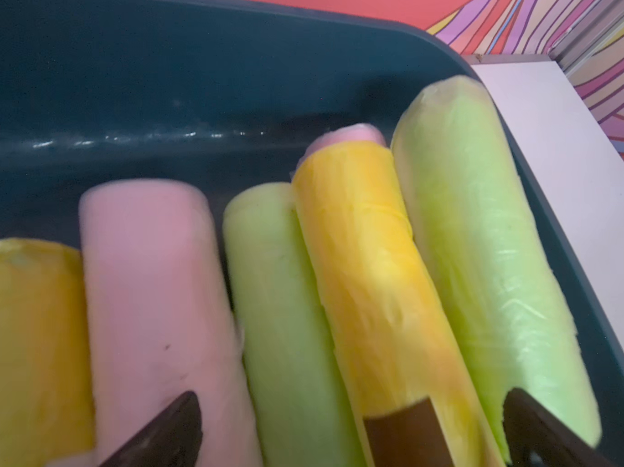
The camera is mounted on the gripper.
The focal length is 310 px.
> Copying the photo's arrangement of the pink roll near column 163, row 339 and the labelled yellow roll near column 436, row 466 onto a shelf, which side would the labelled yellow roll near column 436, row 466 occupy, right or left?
right
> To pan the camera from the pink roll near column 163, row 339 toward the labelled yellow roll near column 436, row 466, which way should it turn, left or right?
right
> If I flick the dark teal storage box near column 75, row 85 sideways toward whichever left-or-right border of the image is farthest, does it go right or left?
right
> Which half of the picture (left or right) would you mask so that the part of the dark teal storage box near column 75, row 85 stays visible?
right
